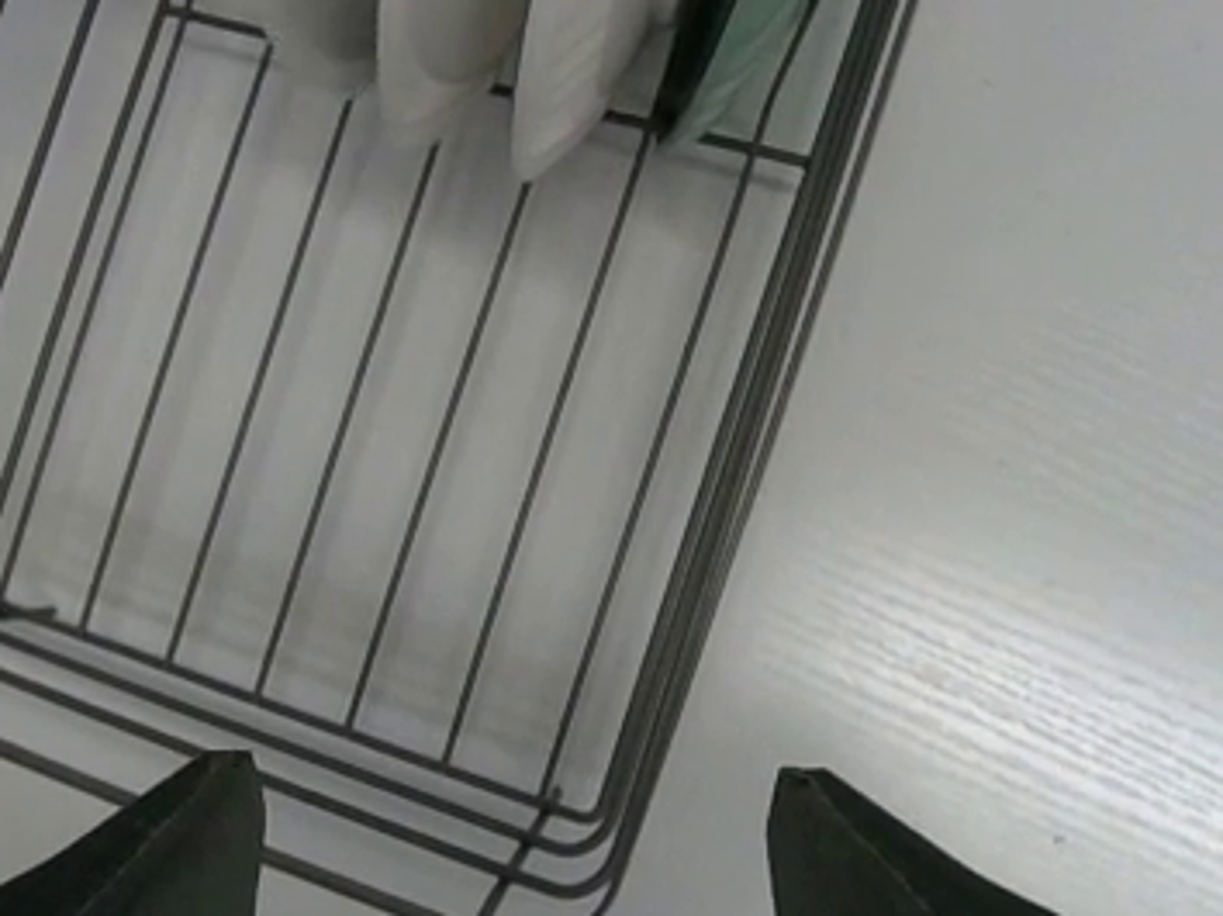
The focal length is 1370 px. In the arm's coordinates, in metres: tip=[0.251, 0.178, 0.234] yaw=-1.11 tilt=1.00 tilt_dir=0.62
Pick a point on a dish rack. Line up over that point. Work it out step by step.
Dish rack: at (177, 413)
Where the gripper would land: (713, 785)
Error right in the image ≈ -0.163 m
Error up in the image ≈ 0.117 m
Image right, in the arm's axes = (cos(yaw), sin(yaw)) = (cos(-1.11), sin(-1.11)) = (0.445, -0.896)
Image up, in the arm's axes = (-sin(yaw), cos(yaw)) = (0.896, 0.445)
Move = error right · image right + error up · image up = -0.163 · (0.445, -0.896) + 0.117 · (0.896, 0.445) = (0.032, 0.198) m
Goal = tip + move = (0.251, 0.178) + (0.032, 0.198) = (0.283, 0.376) m
Distance to move = √(0.032² + 0.198²) = 0.201 m
Already lined up (within 0.02 m)? 0.201 ≥ 0.02, so no
